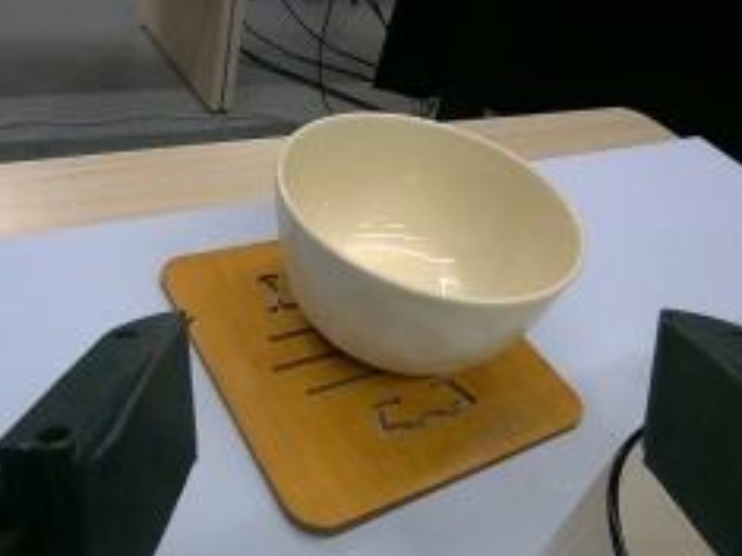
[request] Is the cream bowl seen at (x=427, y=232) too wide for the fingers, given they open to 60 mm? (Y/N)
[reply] Y
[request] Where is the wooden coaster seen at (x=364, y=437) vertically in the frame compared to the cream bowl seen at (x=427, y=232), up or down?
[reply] Down
